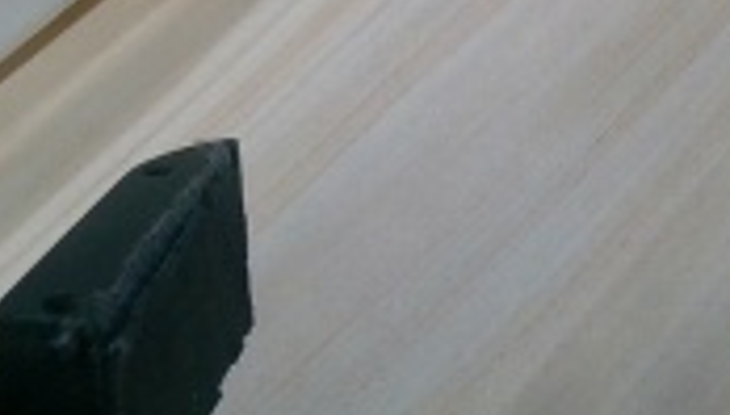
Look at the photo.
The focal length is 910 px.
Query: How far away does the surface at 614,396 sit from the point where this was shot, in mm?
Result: 149 millimeters
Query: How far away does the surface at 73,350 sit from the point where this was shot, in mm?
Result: 71 millimeters
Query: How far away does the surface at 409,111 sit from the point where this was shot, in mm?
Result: 183 millimeters
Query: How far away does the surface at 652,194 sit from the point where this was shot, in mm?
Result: 166 millimeters
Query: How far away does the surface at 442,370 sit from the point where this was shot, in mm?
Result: 156 millimeters
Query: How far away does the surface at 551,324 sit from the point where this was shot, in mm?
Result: 157 millimeters
